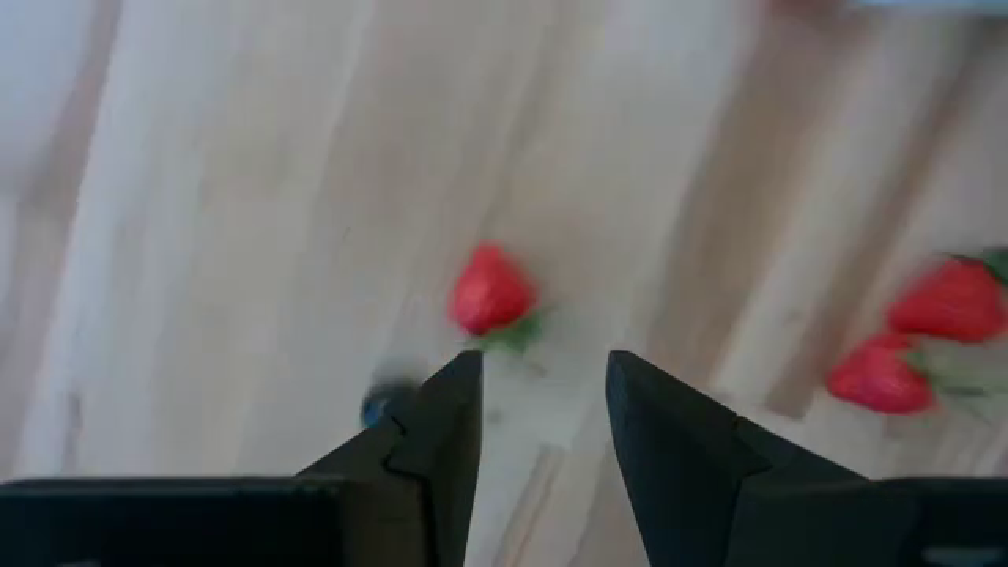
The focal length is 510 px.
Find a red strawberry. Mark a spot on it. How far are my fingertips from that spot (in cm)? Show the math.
Where the fingertips would meet: at (555, 377), depth ≈ 11.0 cm
Red strawberry: at (873, 380), depth ≈ 19.4 cm
Ahead = object depth − fingertip depth = 19.4 − 11.0 = 8.4 cm
Right of the fingertips ≈ 13.0 cm
Down from the fingertips ≈ 1.6 cm
Distance = √(ahead² + right² + down²) = √(8.4² + 13.0² + 1.6²) = 15.6 cm
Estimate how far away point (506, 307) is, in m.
0.179
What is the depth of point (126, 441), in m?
0.215
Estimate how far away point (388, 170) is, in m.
0.195
